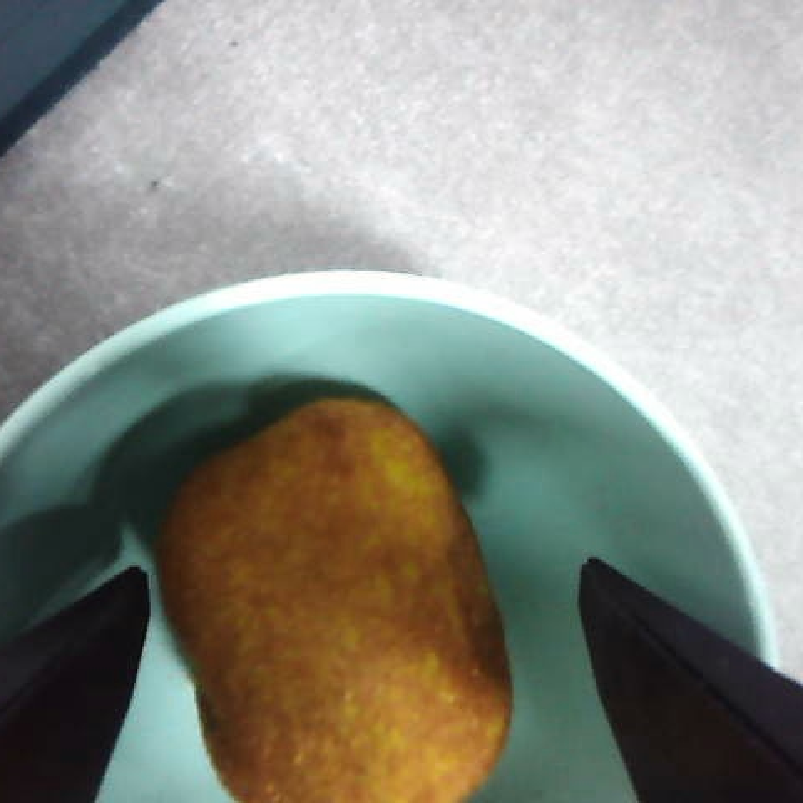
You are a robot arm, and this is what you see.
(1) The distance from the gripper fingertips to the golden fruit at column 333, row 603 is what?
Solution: approx 1.3 centimetres
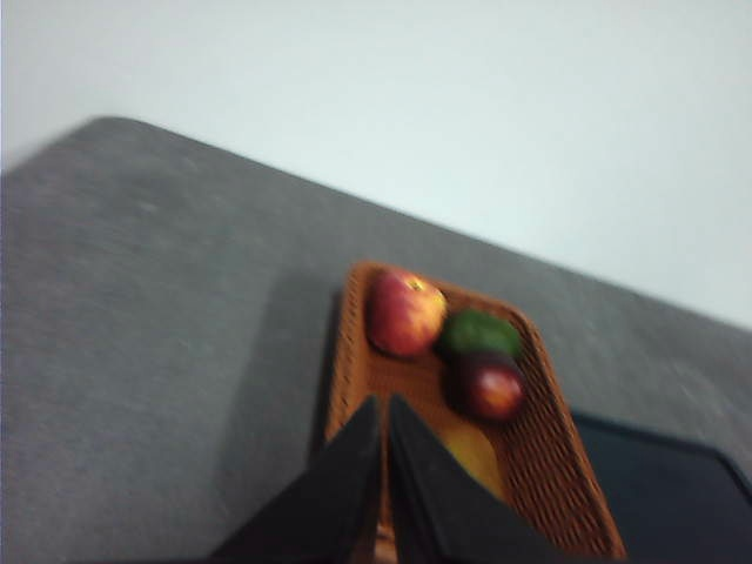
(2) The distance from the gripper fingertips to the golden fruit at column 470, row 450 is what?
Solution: approx 25.6 centimetres
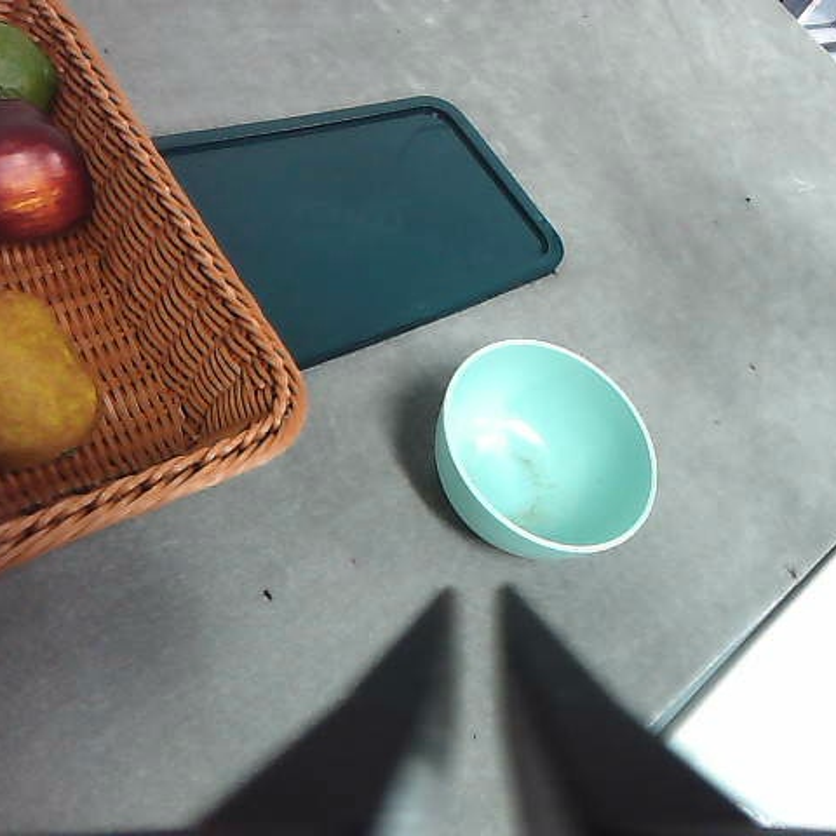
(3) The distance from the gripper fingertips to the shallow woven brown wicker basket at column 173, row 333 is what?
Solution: approx 29.0 centimetres
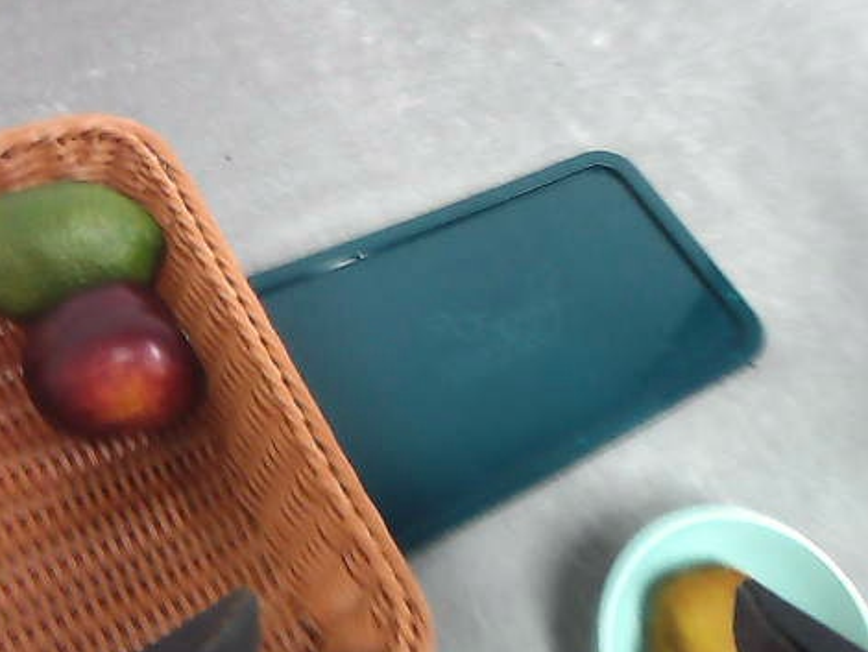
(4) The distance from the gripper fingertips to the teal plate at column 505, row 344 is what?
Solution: approx 31.8 centimetres
